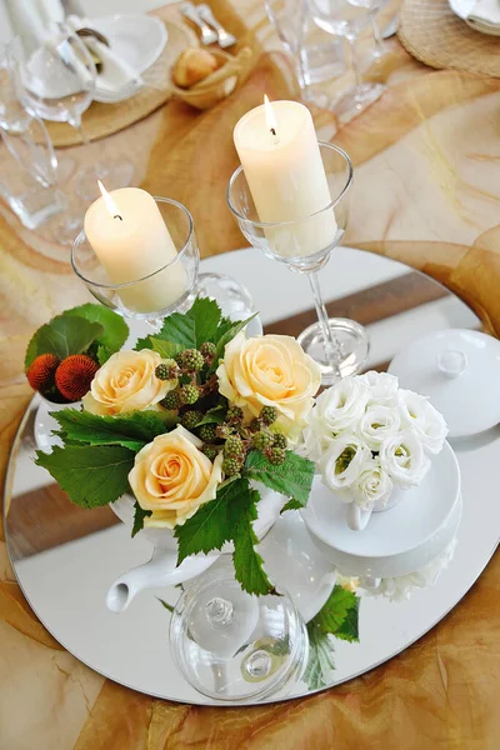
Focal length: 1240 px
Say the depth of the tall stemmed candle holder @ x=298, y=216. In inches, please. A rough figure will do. 44 in
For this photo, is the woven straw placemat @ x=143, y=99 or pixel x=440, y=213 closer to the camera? pixel x=440, y=213
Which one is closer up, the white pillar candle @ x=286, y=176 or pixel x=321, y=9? the white pillar candle @ x=286, y=176
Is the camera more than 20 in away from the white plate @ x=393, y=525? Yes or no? yes
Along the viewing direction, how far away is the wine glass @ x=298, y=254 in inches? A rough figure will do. 44 in
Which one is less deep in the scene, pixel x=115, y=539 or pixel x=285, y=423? pixel x=285, y=423
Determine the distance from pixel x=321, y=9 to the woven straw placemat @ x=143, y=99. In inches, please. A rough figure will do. 10 in
